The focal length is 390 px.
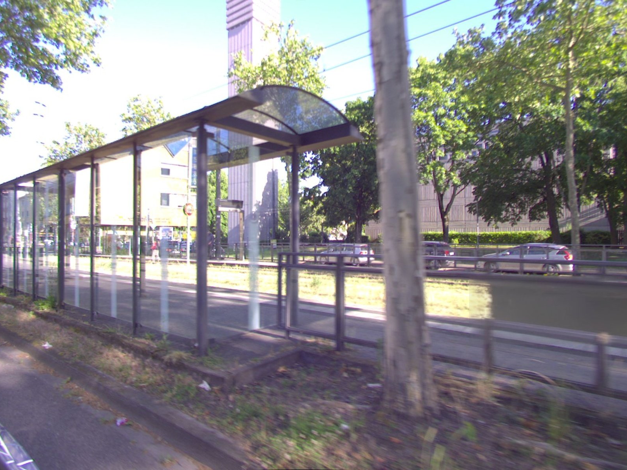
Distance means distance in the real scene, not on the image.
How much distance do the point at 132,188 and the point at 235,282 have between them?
8065 mm

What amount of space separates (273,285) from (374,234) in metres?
46.0

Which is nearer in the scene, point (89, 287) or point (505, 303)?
point (505, 303)

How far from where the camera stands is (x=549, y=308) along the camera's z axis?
25.1 feet

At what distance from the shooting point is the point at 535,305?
25.4 ft

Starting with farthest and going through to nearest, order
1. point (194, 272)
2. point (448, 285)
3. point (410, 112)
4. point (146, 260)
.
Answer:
point (146, 260), point (194, 272), point (448, 285), point (410, 112)

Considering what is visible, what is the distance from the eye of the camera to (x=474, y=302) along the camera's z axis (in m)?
8.10

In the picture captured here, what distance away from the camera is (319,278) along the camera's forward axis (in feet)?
46.0

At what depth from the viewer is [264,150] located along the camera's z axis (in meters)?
5.53

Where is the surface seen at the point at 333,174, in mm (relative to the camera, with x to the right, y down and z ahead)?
(1593, -4781, 31810)

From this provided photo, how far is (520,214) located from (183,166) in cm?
3935

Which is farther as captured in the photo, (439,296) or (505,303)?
(439,296)

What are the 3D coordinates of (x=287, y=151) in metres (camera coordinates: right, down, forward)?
(-0.37, -1.11, 5.36)

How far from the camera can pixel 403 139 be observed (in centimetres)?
260

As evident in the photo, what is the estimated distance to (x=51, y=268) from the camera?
6.59 m

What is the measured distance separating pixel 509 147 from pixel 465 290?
31.8 metres

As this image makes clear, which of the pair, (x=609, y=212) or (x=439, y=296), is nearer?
(x=439, y=296)

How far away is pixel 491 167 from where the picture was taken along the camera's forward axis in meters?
29.3

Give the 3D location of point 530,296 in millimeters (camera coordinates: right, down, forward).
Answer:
(5127, 1409, 9427)

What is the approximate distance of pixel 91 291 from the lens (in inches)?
324

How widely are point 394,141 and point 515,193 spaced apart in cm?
3262

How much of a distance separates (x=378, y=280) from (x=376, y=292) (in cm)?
325

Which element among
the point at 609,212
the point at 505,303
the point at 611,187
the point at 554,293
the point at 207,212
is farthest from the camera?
the point at 609,212
